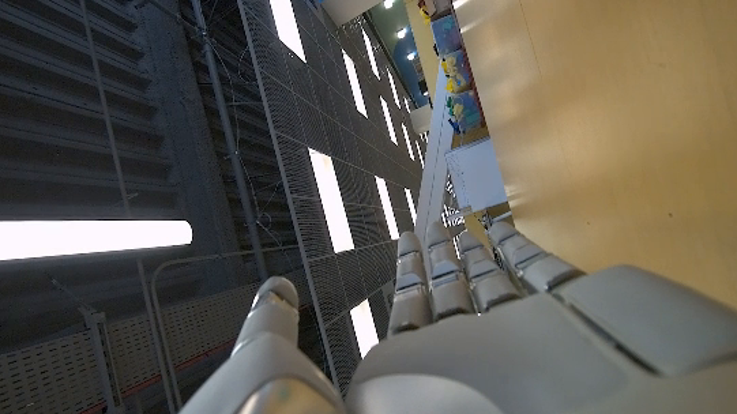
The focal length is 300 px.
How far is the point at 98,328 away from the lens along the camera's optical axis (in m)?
1.476

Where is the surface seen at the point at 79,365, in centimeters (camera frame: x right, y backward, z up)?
(-137.8, -139.1, -69.9)

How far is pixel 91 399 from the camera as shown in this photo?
4.567ft

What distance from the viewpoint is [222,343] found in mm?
2130

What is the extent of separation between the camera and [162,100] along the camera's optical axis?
285.3 cm

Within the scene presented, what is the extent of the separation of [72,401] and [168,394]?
0.409 metres

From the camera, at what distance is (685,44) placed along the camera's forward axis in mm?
188

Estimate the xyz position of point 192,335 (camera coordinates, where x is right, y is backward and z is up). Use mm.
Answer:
(-1166, -1946, -789)

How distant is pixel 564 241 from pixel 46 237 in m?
1.890

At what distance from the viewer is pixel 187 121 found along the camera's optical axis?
109.68 inches

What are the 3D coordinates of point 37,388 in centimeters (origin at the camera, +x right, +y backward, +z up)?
(-142.8, -125.0, -72.3)

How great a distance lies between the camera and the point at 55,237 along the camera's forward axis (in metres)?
1.315

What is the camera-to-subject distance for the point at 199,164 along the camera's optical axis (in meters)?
2.733

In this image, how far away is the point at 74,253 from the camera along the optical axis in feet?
4.487
